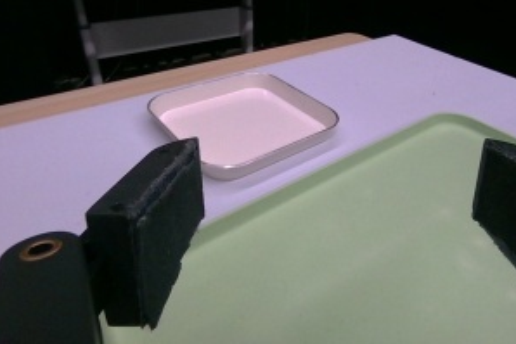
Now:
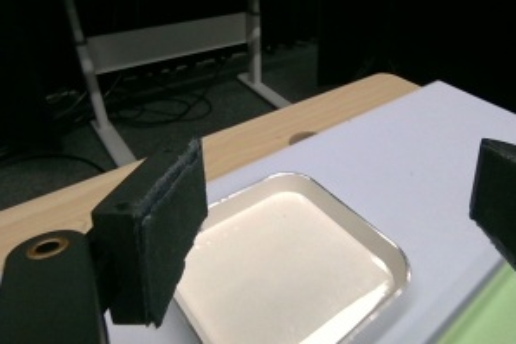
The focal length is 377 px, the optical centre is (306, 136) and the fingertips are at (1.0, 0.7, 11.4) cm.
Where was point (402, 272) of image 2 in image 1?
[332, 122]
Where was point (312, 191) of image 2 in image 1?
[274, 85]
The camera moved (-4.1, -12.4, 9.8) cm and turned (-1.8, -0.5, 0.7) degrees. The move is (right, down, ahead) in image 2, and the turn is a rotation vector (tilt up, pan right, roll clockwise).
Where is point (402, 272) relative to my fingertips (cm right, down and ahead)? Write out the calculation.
In image 1: (332, 122)
Lens distortion: small
With the camera's turn undone = (332, 122) rotated by (1.8, 0.5, -0.7) degrees = (335, 110)
Shift in y = 110 - 272 = -162 px
Pixels from centre = 110 - 136 = -26 px
Depth = (focal length · move down - pixels from centre · move ahead) / shift = (377 · (-12.4) - (-26) · 9.8) / (-162) = (-4674.8 - (-254.8)) / (-162) = -4420 / (-162) = 27.3 cm
Right of the camera = (x - centre x) · depth / focal length = (402 - 306) · 27.3 / 377 = 7.0 cm
Down from the camera = (y - centre y) · depth / focal length = (272 - 136) · 27.3 / 377 = 9.8 cm
From the fingertips = (right, down, depth) - fingertips = (7.0, 9.8, 27.3) - (1.0, 0.7, 11.4) = (6.0, 9.1, 15.9) cm
Is that point where the fingertips would close? no
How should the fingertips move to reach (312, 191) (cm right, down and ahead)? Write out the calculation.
In image 1: (274, 85)
Lens distortion: small
With the camera's turn undone = (274, 85) rotated by (1.8, 0.5, -0.7) degrees = (276, 73)
Shift in y = 73 - 191 = -118 px
Pixels from centre = 73 - 136 = -63 px
Depth = (focal length · move down - pixels from centre · move ahead) / shift = (377 · (-12.4) - (-63) · 9.8) / (-118) = (-4674.8 - (-617.4)) / (-118) = -4057.4 / (-118) = 34.4 cm
Right of the camera = (x - centre x) · depth / focal length = (312 - 306) · 34.4 / 377 = 0.5 cm
Down from the camera = (y - centre y) · depth / focal length = (191 - 136) · 34.4 / 377 = 5.0 cm
From the fingertips = (right, down, depth) - fingertips = (0.5, 5.0, 34.4) - (1.0, 0.7, 11.4) = (-0.5, 4.3, 23.0) cm
Is that point where the fingertips would close? no
